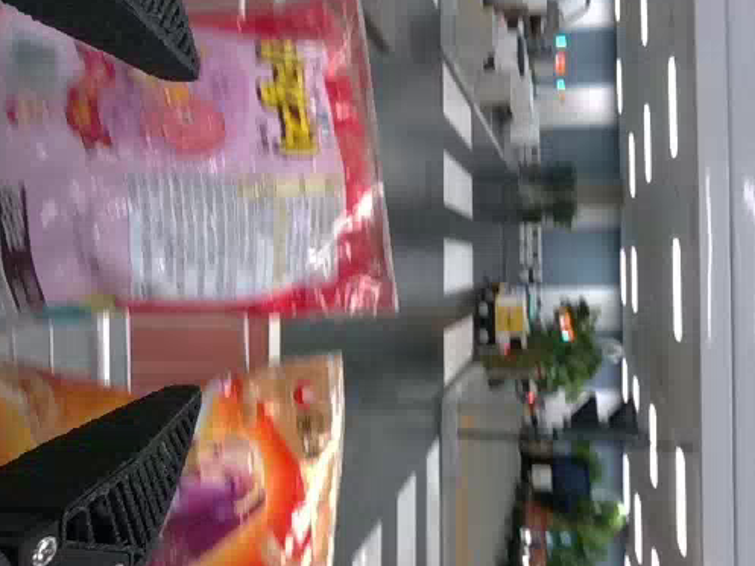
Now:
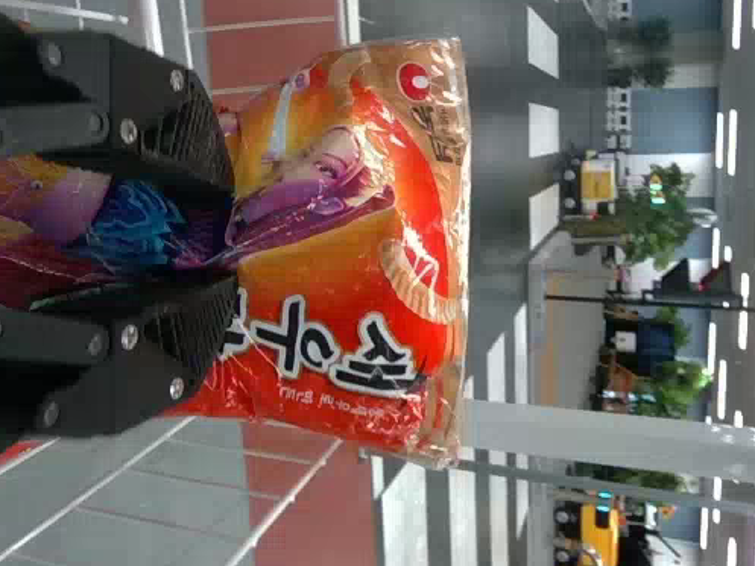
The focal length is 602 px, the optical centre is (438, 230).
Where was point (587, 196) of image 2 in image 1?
[500, 329]
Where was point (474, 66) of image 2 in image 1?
[393, 206]
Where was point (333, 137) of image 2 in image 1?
[236, 445]
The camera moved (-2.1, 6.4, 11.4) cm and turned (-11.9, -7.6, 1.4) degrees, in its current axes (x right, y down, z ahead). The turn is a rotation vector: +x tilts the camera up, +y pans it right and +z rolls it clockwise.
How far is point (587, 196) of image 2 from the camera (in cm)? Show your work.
Match in image 1: (500, 329)
Lens distortion: small
Corrected for the turn = (500, 329) rotated by (11.9, 7.6, -1.4) degrees = (582, 201)
Shift in x = 582 − 587 = -5 px, too small to triangulate
Depth ≈ 667.5 cm
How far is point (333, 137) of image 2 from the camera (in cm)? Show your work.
Match in image 1: (236, 445)
Lens distortion: small
Corrected for the turn = (236, 445) rotated by (11.9, 7.6, -1.4) degrees = (333, 311)
Shift in y = 311 − 137 = 174 px
Pixels from centre = 311 − 230 = 81 px
Depth = (focal length × move down − pixels from centre × move ahead) ÷ shift = (602 × 6.4 − 81 × 11.4) ÷ 174 = (3852.8 − 923.4) ÷ 174 = 2929.4 ÷ 174 = 16.8 cm
